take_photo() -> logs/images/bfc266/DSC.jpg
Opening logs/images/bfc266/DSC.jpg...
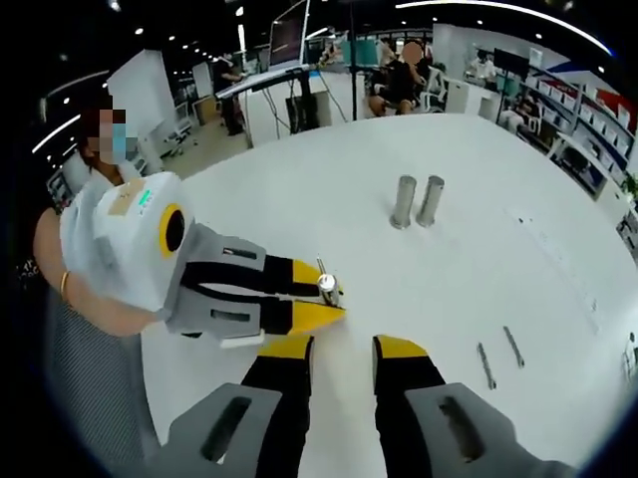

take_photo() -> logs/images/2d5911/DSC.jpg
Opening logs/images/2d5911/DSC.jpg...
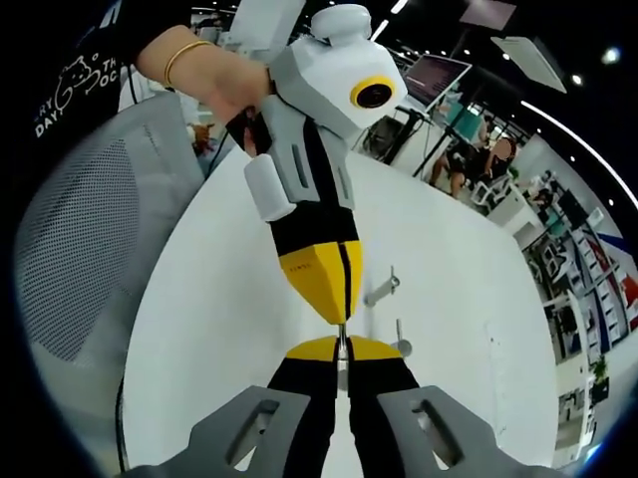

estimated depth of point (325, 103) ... 10.4cm
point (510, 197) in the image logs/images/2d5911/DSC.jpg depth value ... 245.0cm
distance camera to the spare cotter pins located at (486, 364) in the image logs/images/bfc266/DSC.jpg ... 13.4cm
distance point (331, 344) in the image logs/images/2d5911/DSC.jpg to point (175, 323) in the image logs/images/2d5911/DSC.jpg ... 18.4cm
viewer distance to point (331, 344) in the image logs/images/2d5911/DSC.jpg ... 9.7cm
